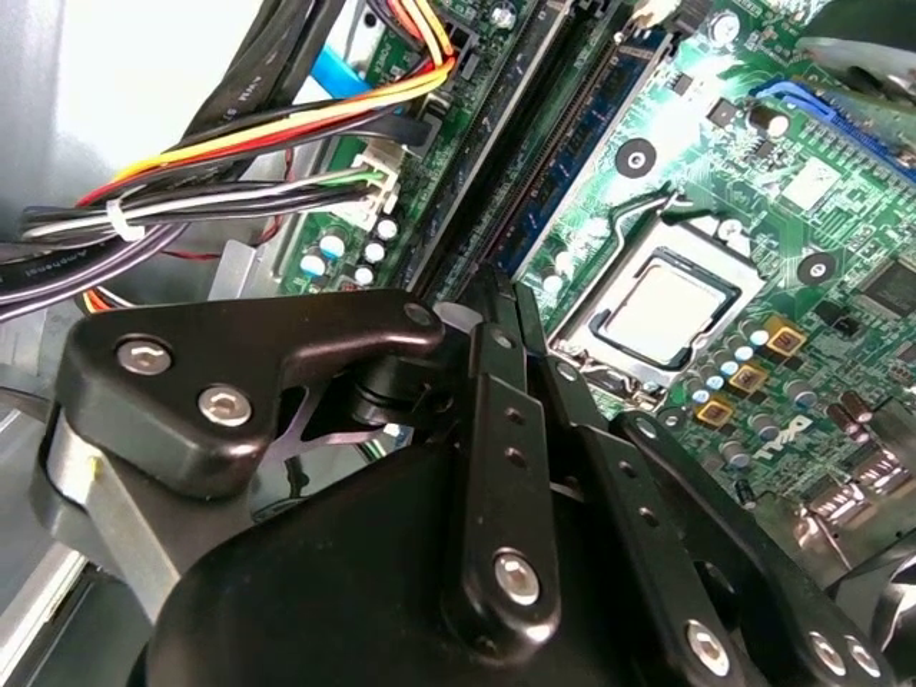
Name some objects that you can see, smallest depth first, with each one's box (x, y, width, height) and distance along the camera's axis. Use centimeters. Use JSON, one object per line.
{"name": "blue cable", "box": [311, 46, 60, 53], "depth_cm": 12.2}
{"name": "blue RAM module", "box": [750, 77, 166, 106], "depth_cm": 14.8}
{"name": "blue RAM module", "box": [491, 30, 179, 243], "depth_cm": 14.8}
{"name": "green motherboard", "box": [522, 0, 394, 502], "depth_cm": 17.9}
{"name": "silver computer processor", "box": [551, 212, 215, 177], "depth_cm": 18.6}

